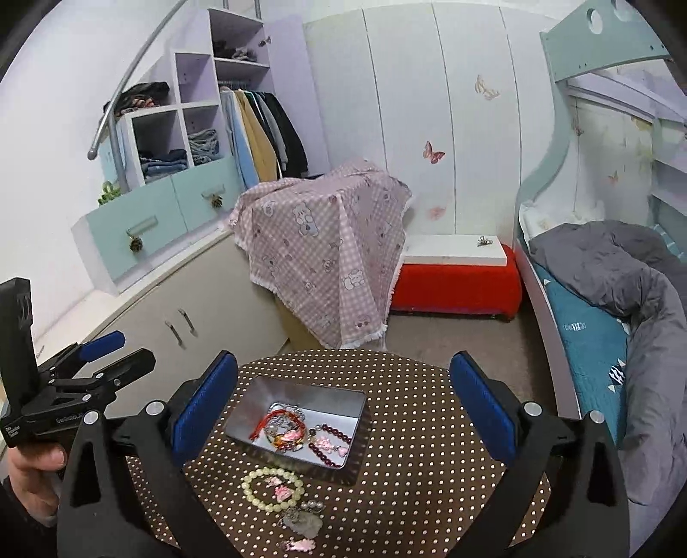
depth reading for point (x=237, y=131) - 1.00 m.
lens-to-point (x=402, y=171) distance - 1.39 m.
farther from viewpoint point (x=122, y=312) vs point (x=229, y=147) - Point (x=229, y=147).
farther from camera (point (x=454, y=119) vs point (x=310, y=430)) - Point (x=454, y=119).
point (x=507, y=404) distance to camera - 0.07 m.
